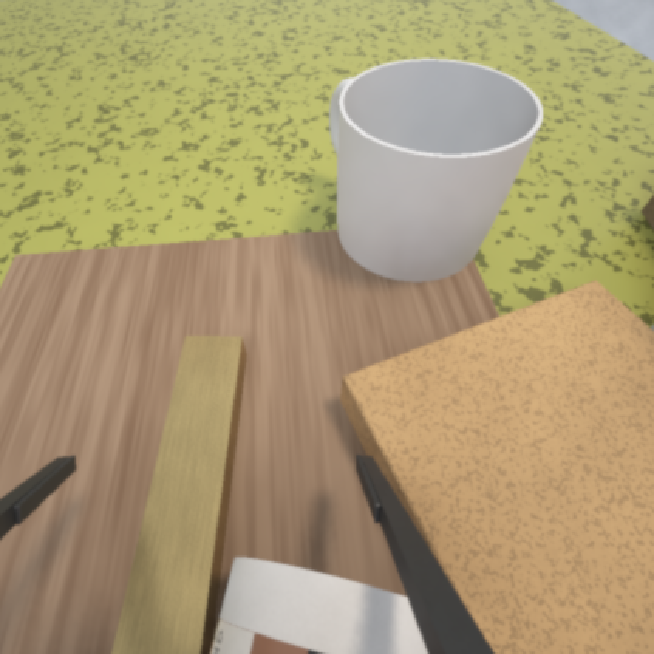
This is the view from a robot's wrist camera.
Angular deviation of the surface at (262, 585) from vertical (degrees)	54
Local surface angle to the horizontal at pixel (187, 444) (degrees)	0
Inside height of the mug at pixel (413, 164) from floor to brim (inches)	3.0
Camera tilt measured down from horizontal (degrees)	56
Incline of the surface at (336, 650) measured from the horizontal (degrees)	5
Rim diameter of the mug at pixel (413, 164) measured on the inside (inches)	3.5
